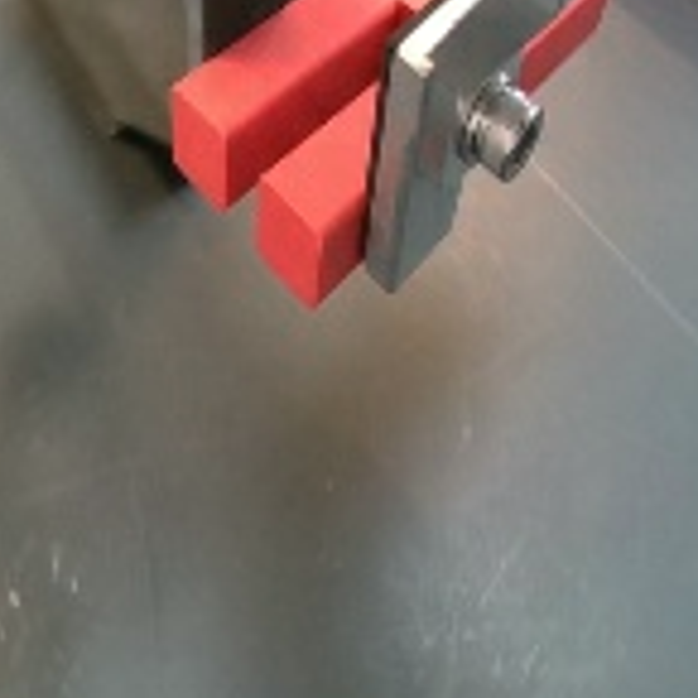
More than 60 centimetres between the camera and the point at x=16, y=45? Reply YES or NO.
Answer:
NO.
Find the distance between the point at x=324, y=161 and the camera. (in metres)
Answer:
0.135 metres.
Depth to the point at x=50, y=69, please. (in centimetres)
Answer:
29.8 centimetres.
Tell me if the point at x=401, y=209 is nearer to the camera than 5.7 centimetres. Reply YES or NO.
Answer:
NO.
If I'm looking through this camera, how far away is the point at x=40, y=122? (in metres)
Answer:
0.285 metres.
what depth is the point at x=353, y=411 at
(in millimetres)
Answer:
239 millimetres.
